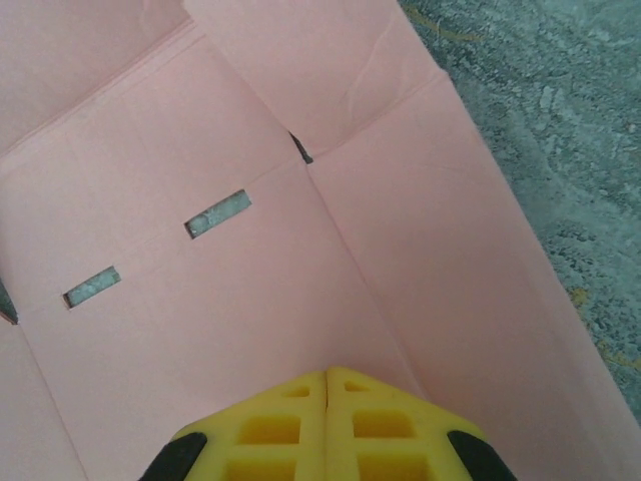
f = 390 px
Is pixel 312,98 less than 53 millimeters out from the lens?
Nope

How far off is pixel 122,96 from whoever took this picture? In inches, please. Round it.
Around 4 inches.

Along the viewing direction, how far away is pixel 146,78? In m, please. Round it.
Its depth is about 0.11 meters.

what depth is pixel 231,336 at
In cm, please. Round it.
I'd say 10 centimeters.

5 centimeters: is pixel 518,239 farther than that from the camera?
Yep

